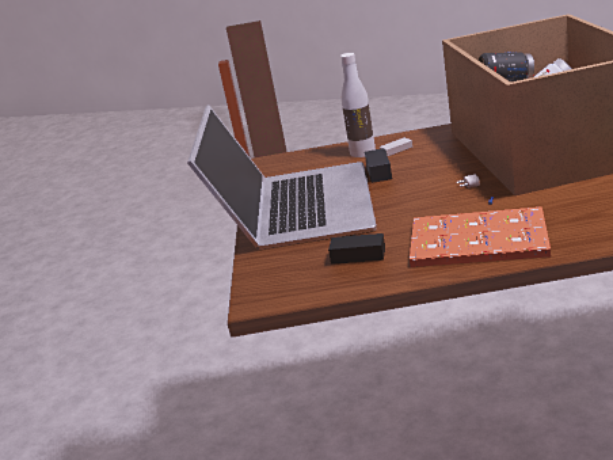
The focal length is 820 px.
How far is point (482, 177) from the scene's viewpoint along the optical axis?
164.4cm

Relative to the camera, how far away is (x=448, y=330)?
2.509 meters

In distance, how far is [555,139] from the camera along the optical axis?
4.928 ft

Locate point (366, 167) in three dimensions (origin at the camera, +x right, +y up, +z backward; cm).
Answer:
(13.4, 13.8, -179.5)

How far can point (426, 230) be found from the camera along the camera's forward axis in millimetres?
1446

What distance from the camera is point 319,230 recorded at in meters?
1.531

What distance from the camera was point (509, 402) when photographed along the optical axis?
2159 mm

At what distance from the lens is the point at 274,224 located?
1585 mm

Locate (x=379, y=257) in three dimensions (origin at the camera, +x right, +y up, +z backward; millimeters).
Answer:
(126, -47, -1405)

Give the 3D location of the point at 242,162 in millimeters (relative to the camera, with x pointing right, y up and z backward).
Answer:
(-135, 143, -1723)

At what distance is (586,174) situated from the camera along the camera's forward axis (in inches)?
60.71

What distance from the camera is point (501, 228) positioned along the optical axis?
1.401 meters
